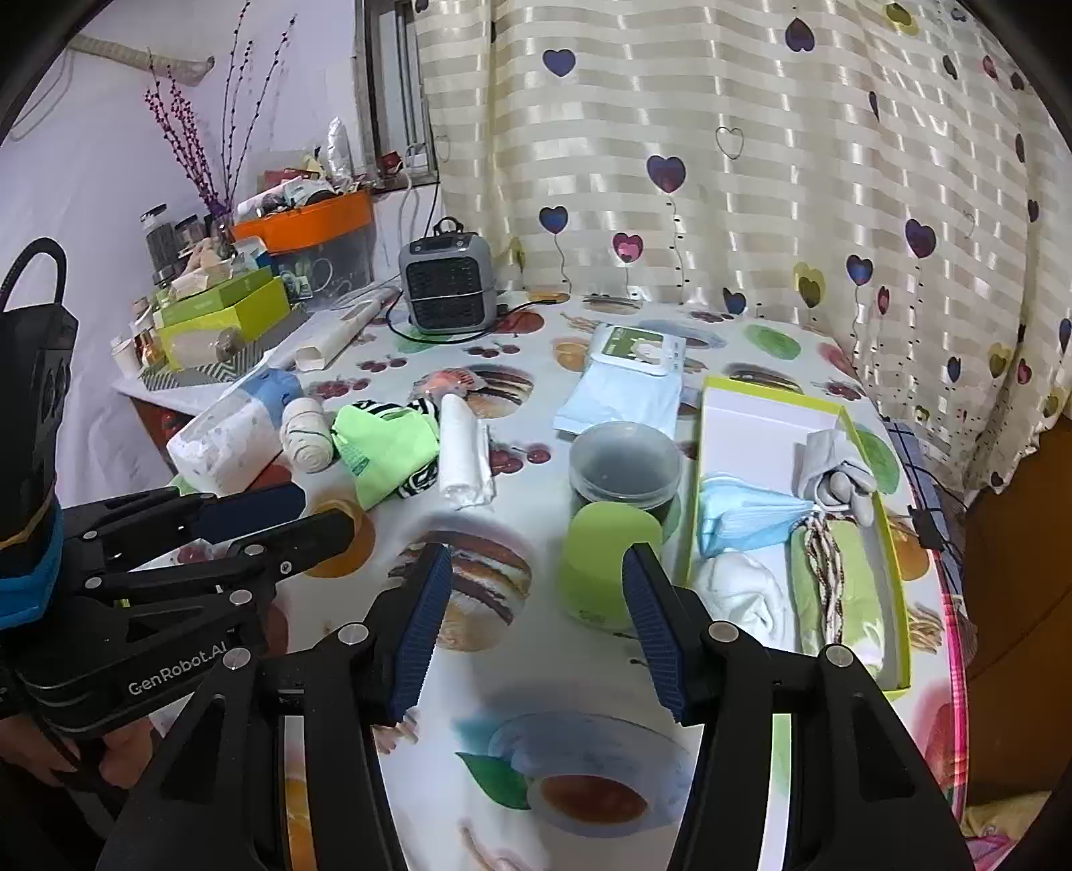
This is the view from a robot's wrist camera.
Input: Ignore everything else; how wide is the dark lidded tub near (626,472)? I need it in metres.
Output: ~0.068 m
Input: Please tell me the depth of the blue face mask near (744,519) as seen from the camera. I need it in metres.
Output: ~0.230 m
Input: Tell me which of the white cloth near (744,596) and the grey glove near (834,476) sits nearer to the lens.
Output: the white cloth
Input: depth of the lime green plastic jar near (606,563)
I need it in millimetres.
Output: ~188 mm
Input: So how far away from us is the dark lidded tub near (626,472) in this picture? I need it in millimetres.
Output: ~235 mm
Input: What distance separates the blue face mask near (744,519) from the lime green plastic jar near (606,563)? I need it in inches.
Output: ~4.1 in
